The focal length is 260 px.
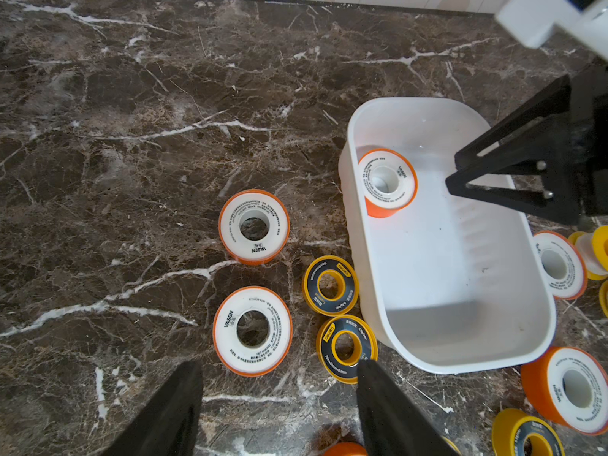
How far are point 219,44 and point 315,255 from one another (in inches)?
11.60

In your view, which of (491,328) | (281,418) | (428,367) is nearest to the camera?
(428,367)

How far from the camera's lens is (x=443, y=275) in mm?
306

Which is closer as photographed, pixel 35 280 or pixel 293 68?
pixel 35 280

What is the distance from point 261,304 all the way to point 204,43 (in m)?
0.329

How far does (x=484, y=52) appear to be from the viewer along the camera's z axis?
0.435 m

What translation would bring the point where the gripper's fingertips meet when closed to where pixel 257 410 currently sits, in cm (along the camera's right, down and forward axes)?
(-3.3, 10.6, 13.5)

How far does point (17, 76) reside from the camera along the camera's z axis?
0.265m

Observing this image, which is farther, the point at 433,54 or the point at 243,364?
the point at 433,54

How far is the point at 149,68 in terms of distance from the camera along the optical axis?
0.303 metres

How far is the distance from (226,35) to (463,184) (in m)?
0.341

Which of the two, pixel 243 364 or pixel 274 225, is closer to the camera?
pixel 243 364

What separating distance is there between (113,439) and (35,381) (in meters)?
0.084

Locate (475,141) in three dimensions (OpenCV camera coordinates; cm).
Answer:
(14.4, -6.9, 23.5)

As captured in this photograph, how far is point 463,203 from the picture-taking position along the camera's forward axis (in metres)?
0.323

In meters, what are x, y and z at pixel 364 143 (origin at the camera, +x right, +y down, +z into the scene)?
(0.073, -0.098, 0.328)

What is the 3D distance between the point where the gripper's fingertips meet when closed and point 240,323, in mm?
165

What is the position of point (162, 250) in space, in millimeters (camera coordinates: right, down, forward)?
(-146, 22, 249)

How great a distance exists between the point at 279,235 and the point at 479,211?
8.89 inches

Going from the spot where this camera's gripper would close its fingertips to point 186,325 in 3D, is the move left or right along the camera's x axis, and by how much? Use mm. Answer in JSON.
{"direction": "left", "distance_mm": 104}

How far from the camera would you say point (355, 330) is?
25.2 centimetres

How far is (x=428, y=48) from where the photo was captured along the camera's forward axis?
41.2 centimetres

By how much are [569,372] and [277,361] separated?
0.296 metres

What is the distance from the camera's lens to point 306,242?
284 mm

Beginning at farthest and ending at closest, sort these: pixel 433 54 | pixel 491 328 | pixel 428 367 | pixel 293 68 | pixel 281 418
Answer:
1. pixel 433 54
2. pixel 293 68
3. pixel 491 328
4. pixel 281 418
5. pixel 428 367

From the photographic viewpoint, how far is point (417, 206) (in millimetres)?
324

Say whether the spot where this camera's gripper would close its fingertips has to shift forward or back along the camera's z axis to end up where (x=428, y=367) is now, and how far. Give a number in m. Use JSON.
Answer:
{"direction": "forward", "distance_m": 0.114}
